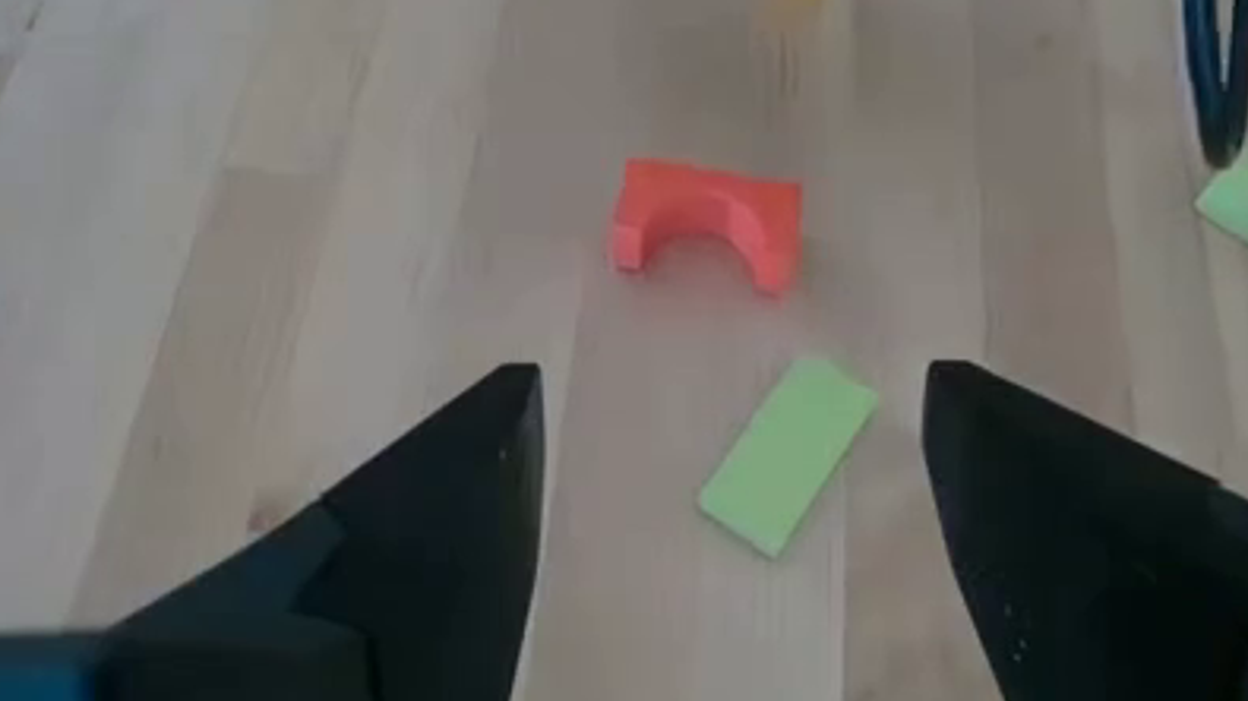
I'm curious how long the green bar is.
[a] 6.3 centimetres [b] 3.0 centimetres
[a] 6.3 centimetres
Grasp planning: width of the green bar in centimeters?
2.9 centimetres
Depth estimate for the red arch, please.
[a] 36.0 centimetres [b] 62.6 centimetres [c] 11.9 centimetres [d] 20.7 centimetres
[a] 36.0 centimetres
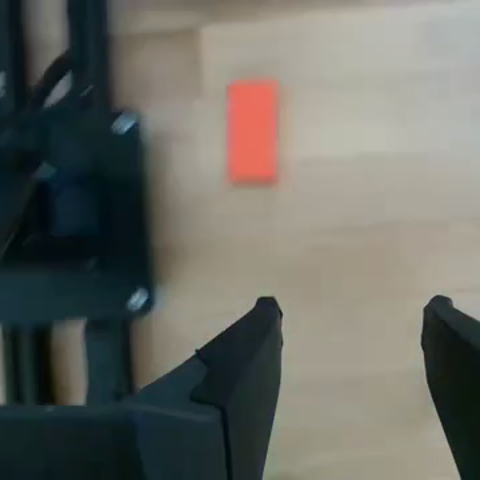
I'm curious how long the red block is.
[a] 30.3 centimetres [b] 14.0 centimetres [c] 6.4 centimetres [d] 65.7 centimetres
[c] 6.4 centimetres
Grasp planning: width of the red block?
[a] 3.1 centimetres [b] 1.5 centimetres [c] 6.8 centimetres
[a] 3.1 centimetres
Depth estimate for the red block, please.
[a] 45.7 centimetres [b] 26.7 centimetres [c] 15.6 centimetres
[b] 26.7 centimetres
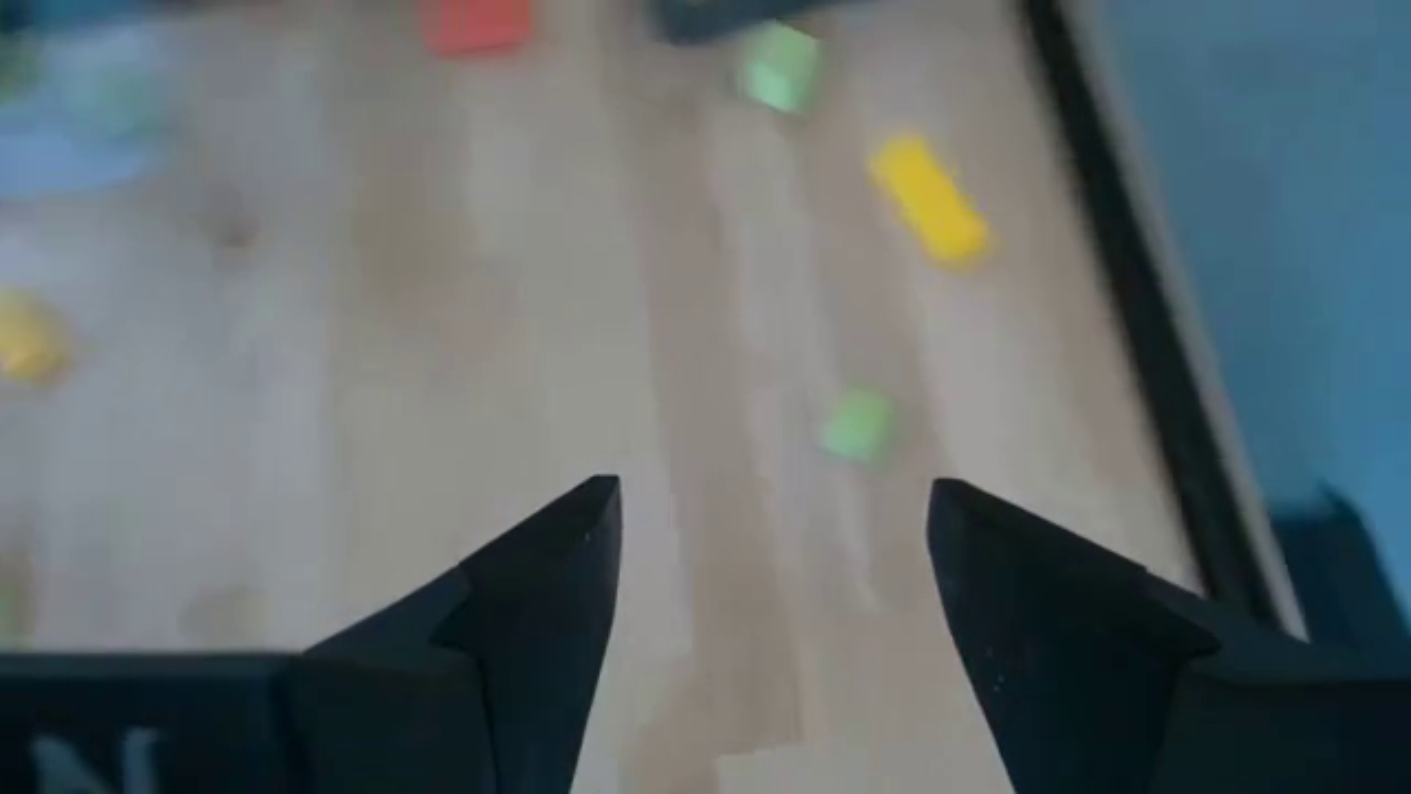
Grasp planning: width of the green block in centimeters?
3.1 centimetres
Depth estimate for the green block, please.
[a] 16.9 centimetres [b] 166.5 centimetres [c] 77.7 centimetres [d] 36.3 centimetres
[d] 36.3 centimetres
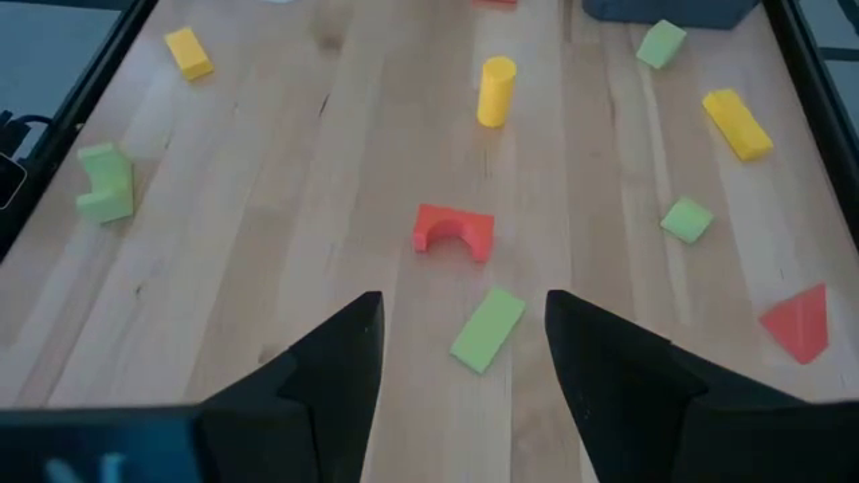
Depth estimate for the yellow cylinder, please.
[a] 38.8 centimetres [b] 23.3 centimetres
[a] 38.8 centimetres
